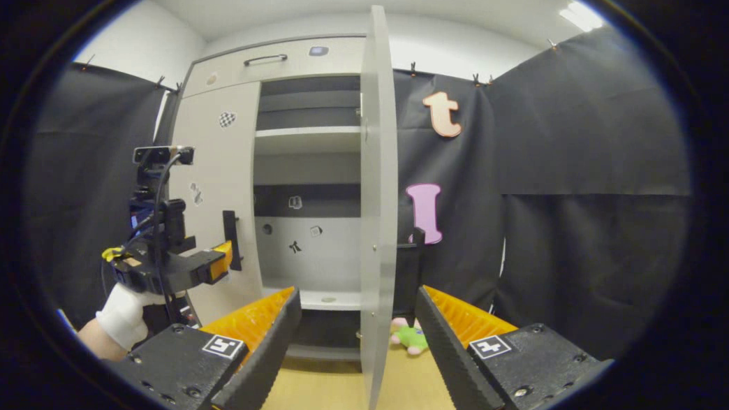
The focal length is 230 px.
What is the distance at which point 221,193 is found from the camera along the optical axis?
0.42 m

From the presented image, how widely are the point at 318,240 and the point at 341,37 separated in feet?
2.49

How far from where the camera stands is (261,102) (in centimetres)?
57.6

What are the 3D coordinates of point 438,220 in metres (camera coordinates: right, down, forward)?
(0.358, 0.084, 1.043)

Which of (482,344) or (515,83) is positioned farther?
(515,83)

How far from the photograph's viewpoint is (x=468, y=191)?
1066mm

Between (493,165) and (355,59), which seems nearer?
(355,59)

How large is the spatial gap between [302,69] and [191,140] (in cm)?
33.1

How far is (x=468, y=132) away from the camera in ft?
3.44

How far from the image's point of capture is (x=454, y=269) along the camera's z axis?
3.509ft

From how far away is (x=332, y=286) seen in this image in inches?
26.85

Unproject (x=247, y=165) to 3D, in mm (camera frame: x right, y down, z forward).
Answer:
(-246, -96, 421)

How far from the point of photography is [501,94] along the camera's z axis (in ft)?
3.18

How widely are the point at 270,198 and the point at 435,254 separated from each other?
0.82m

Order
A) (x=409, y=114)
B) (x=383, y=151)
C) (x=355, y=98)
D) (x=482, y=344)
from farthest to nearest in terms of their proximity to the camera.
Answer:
(x=409, y=114) → (x=355, y=98) → (x=383, y=151) → (x=482, y=344)

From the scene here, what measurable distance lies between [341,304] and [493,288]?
3.343 feet

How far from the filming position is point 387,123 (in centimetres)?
18.9

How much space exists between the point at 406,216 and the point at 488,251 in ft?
1.75

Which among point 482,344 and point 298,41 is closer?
point 482,344

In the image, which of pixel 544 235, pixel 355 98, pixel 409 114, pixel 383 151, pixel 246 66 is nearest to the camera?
pixel 383 151

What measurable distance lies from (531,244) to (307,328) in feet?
3.43

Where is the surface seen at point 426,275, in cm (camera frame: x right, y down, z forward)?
(32.1, 40.7, 106.0)

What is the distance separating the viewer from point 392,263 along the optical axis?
20.0 centimetres
